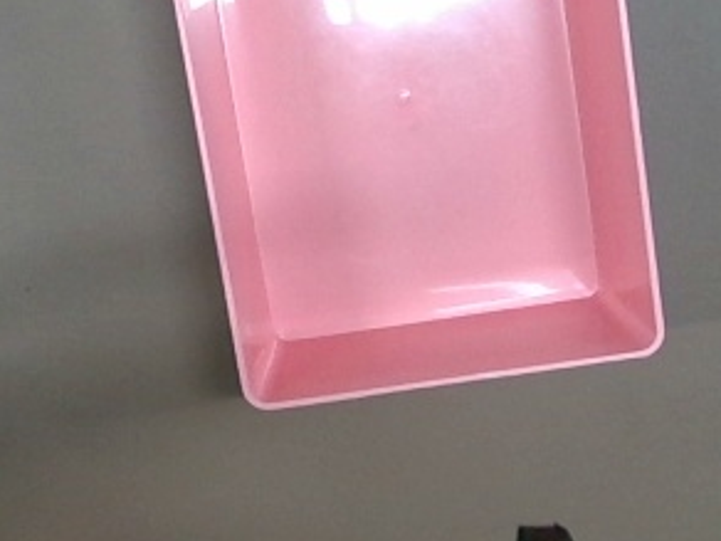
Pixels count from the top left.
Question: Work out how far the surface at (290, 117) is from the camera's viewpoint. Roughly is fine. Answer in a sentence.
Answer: In camera coordinates, the surface at (290, 117) has a depth of 24 in.

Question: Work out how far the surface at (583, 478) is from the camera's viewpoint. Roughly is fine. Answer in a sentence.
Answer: In camera coordinates, the surface at (583, 478) has a depth of 27 in.

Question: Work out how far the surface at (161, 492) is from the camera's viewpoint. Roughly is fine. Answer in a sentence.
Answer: In camera coordinates, the surface at (161, 492) has a depth of 27 in.

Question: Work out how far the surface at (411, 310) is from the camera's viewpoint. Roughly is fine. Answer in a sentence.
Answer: In camera coordinates, the surface at (411, 310) has a depth of 26 in.

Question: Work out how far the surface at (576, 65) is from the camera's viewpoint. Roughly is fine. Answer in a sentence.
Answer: In camera coordinates, the surface at (576, 65) has a depth of 24 in.

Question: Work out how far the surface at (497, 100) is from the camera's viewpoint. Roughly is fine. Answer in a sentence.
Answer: In camera coordinates, the surface at (497, 100) has a depth of 24 in.

